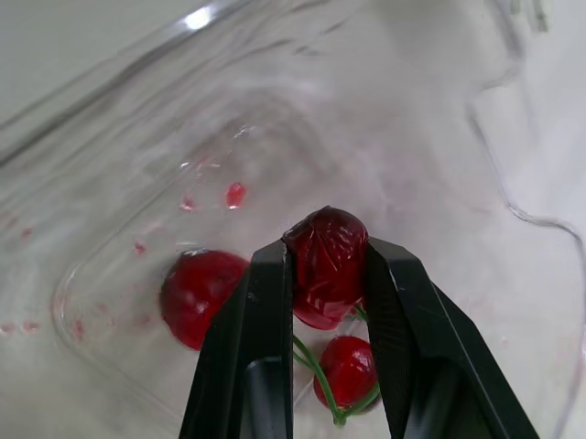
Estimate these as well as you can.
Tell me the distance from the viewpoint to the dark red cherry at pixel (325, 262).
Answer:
I'd estimate 0.086 m.
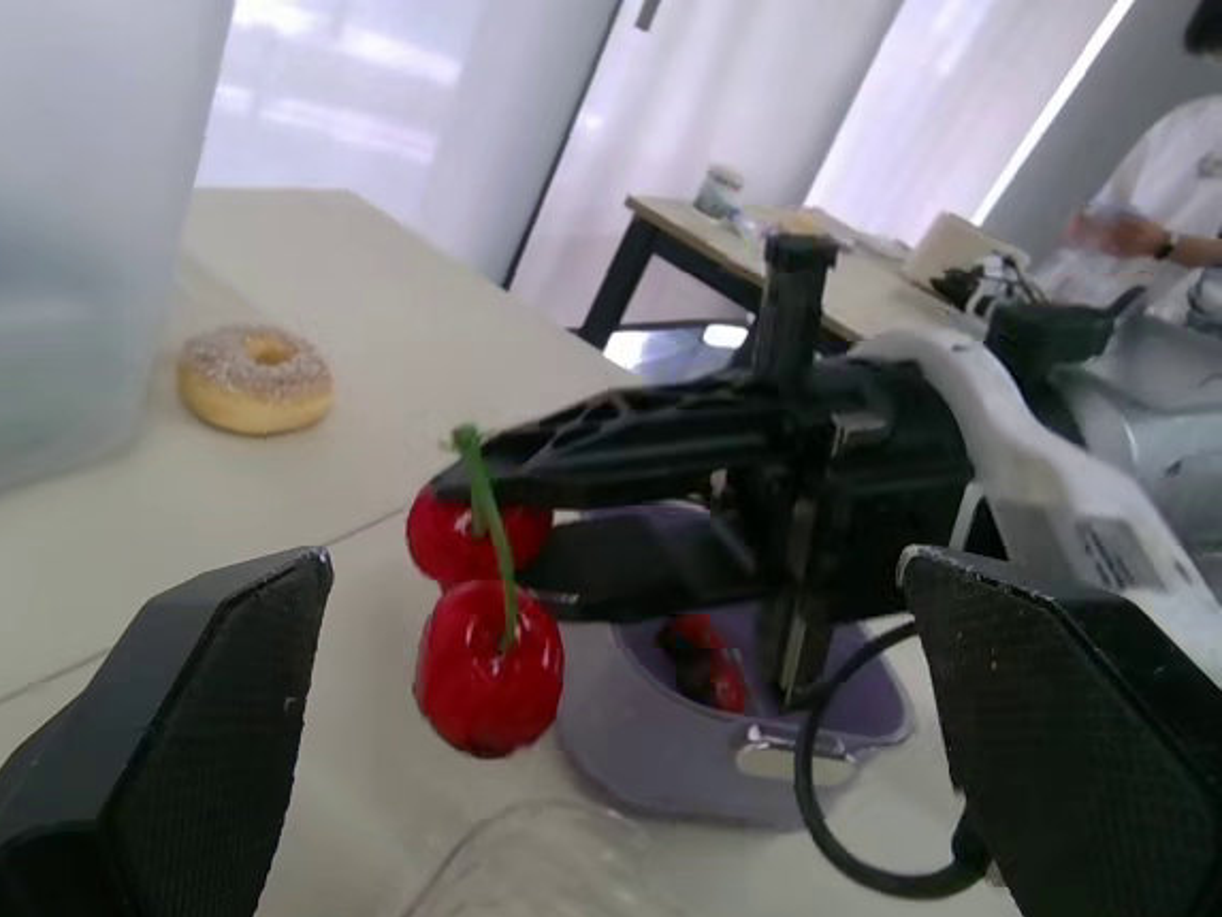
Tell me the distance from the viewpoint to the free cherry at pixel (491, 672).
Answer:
I'd estimate 0.136 m.
